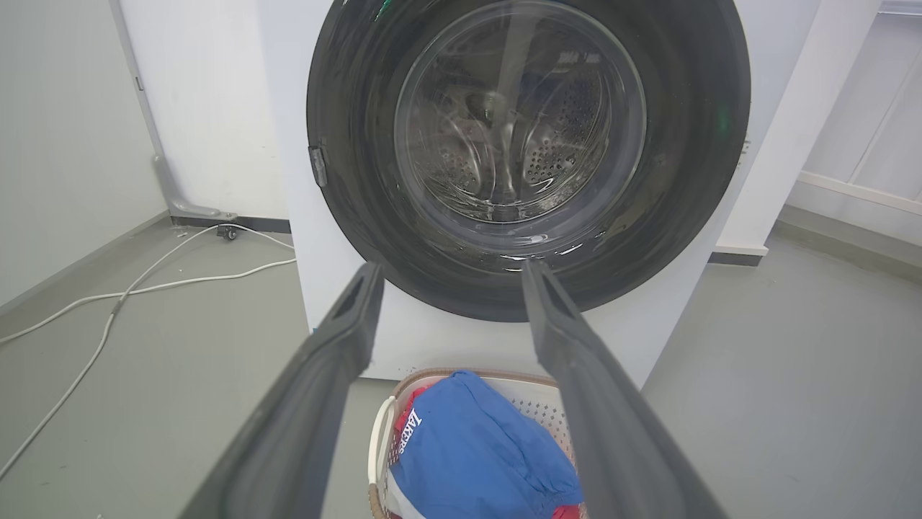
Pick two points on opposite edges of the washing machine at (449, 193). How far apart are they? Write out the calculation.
True size ≈ 59.4 cm
Opposite edges: (287, 193), (737, 193)
Size in pixels = 737 - 287 = 450 px
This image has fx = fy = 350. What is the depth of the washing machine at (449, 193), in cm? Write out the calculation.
Distance = focal length × true size / size in pixels = 350 × 59.4 / 450 = 46.2 cm
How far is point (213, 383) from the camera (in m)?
0.678
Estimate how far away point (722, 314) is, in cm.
94.7
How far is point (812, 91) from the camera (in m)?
0.905
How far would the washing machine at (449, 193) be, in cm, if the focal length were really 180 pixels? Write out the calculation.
Distance = focal length × true size / size in pixels = 180 × 59.4 / 450 = 23.8 cm
